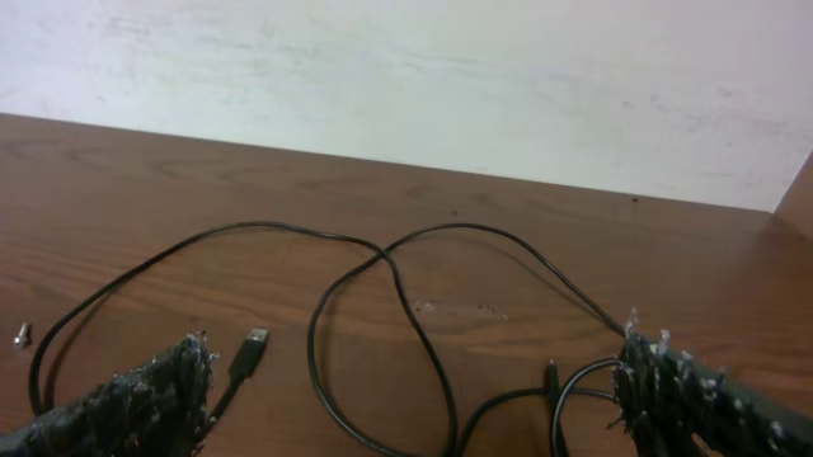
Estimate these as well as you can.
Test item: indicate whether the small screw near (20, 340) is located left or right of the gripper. Left.
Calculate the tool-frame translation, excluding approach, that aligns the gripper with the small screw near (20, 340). 10.3 in to the left / 4.5 in down.
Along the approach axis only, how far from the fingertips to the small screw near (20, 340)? ~5.8 in.
